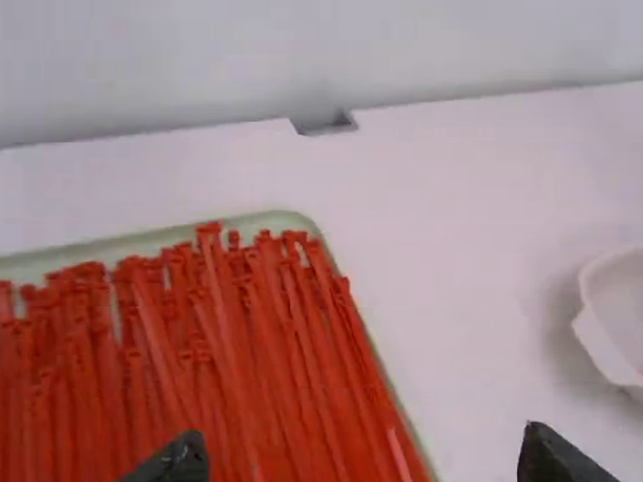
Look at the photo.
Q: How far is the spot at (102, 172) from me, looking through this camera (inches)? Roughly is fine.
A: Roughly 17 in
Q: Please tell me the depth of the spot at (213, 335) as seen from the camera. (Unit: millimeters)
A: Roughly 333 mm
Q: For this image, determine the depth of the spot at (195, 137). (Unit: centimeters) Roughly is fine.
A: Roughly 47 cm
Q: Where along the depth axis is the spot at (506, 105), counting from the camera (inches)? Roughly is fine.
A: Roughly 23 in
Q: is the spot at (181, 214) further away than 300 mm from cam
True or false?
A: True
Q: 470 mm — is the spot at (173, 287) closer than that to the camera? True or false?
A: True
